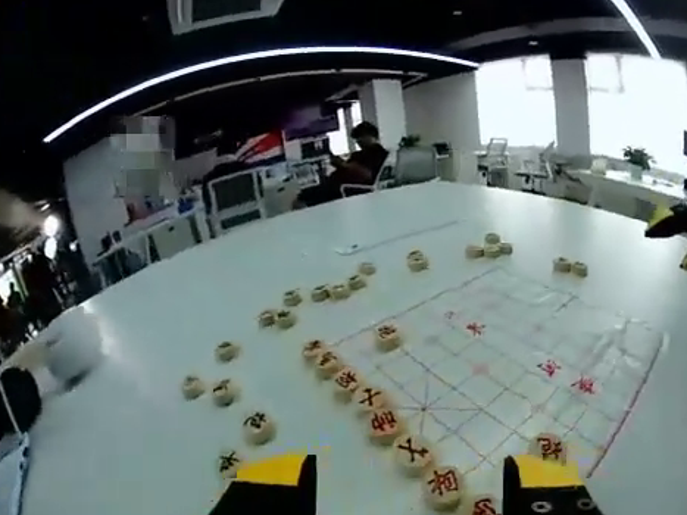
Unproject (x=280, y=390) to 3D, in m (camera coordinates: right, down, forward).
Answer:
(-0.059, 0.113, 0.250)

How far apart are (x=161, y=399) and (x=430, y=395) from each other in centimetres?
27.4

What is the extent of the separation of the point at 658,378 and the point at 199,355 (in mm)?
481

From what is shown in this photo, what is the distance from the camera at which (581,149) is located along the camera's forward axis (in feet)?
11.217

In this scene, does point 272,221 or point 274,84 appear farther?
point 274,84

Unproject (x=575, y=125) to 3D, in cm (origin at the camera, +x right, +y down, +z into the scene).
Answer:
(325.2, -220.6, 338.3)

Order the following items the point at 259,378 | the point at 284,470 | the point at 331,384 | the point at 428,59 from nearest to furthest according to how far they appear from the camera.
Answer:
1. the point at 284,470
2. the point at 331,384
3. the point at 259,378
4. the point at 428,59

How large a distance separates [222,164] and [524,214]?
8.172 feet

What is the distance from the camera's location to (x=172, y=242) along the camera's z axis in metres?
2.763

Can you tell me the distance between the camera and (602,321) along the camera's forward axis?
0.775ft

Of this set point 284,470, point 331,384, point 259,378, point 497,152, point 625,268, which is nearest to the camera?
point 284,470

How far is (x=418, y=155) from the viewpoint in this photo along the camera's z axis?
303.8 cm

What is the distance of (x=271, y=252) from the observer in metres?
0.661

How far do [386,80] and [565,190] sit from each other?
13.927 feet

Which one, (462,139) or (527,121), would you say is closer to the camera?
(527,121)

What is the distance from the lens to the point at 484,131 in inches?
192.93

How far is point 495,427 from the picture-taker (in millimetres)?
167

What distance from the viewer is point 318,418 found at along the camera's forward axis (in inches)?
8.33

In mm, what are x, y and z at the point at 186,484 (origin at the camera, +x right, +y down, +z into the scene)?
(-130, 157, 165)

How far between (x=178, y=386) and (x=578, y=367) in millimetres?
393

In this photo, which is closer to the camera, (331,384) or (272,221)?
(331,384)

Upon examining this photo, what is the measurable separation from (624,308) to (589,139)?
4.756 meters

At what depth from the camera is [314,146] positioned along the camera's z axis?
3.249 m
